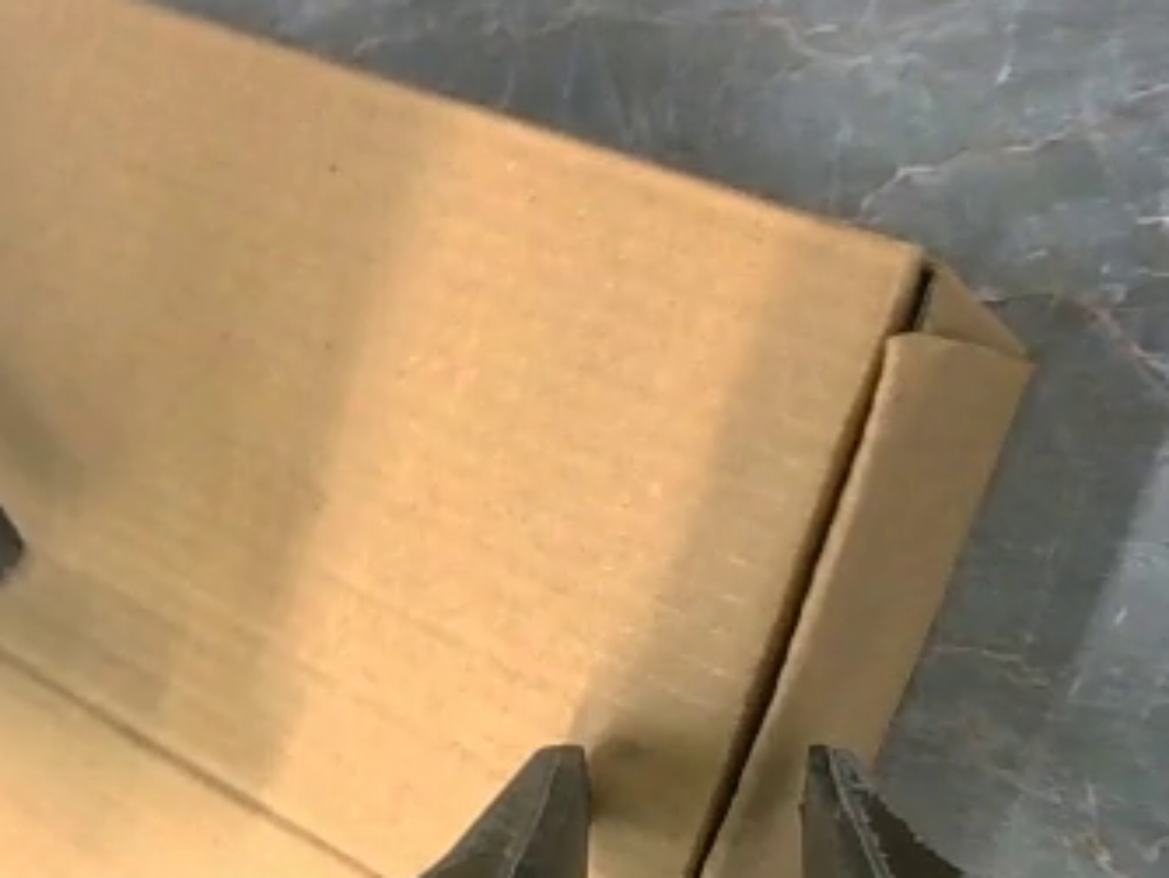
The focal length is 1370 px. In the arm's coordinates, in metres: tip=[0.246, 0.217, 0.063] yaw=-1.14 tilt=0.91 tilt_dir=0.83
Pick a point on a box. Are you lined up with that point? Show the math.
Box: at (425, 435)
Going straight down, the gripper lands at: (690, 778)
Gap right in the image ≈ -0.032 m
Gap up in the image ≈ 0.038 m
Image right, in the arm's axes = (cos(yaw), sin(yaw)) = (cos(-1.14), sin(-1.14)) = (0.418, -0.909)
Image up, in the arm's axes = (-sin(yaw), cos(yaw)) = (0.909, 0.418)
Move = gap right × image right + gap up × image up = -0.032 × (0.418, -0.909) + 0.038 × (0.909, 0.418) = (0.021, 0.045) m
New position = tip + move = (0.246, 0.217) + (0.021, 0.045) = (0.267, 0.262) m
Length of the move = √(0.021² + 0.045²) = 0.050 m
Lined up (within 0.02 m)? 0.050 ≥ 0.02, so no
